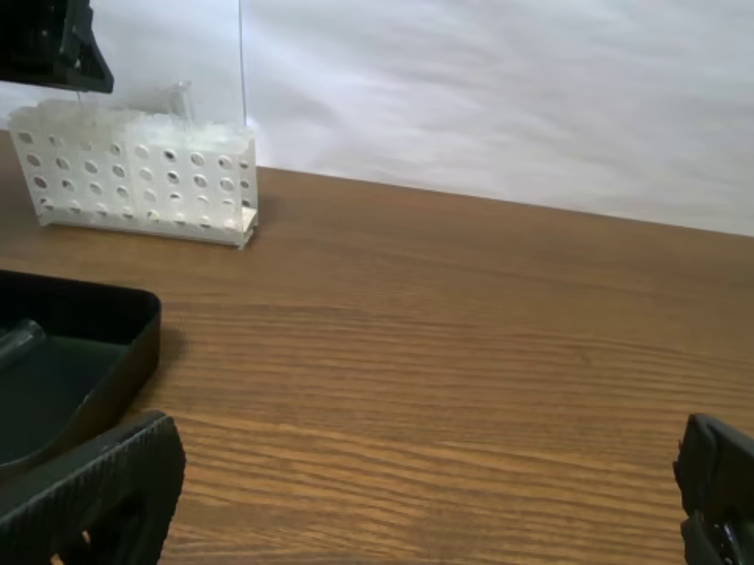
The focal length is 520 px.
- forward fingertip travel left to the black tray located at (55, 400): 125 mm.
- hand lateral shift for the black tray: 224 mm left.
